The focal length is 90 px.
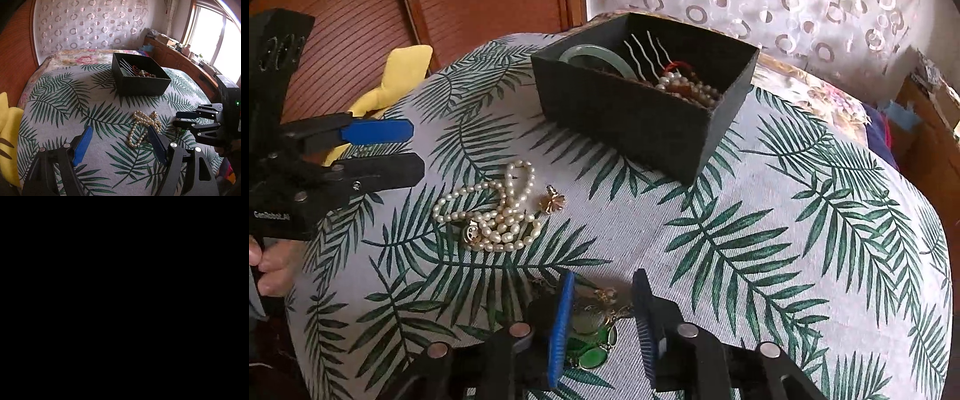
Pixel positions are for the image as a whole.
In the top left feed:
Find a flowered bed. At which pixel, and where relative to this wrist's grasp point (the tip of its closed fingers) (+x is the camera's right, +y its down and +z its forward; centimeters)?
(77, 58), offset (-49.9, -56.5, 79.3)

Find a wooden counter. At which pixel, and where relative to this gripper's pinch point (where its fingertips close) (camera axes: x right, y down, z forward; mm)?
(180, 60), offset (964, -700, 999)

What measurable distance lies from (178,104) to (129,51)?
1277 millimetres

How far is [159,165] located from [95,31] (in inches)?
81.20

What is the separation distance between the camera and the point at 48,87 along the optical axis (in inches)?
7.68

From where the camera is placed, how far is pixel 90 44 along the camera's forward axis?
156.8 centimetres

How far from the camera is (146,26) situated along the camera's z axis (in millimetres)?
1531

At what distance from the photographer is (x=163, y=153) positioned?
67 mm

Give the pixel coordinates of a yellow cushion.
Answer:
(7, 135)

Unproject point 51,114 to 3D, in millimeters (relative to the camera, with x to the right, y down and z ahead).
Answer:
(-140, 25, 150)

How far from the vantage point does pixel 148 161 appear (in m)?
0.127

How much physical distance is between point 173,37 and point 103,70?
2.165 metres

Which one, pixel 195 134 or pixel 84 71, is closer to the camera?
pixel 195 134

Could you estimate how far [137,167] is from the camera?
0.118 metres

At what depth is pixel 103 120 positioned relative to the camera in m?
0.166

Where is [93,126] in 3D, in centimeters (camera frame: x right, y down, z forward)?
(-4.7, 4.2, 15.5)

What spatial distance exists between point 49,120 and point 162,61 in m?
1.856

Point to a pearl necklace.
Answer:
(141,127)

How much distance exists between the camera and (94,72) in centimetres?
26.2

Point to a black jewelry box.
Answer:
(140, 76)

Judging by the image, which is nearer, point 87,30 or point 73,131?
point 73,131

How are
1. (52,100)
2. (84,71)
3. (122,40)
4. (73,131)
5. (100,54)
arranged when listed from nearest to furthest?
(73,131) → (52,100) → (84,71) → (100,54) → (122,40)
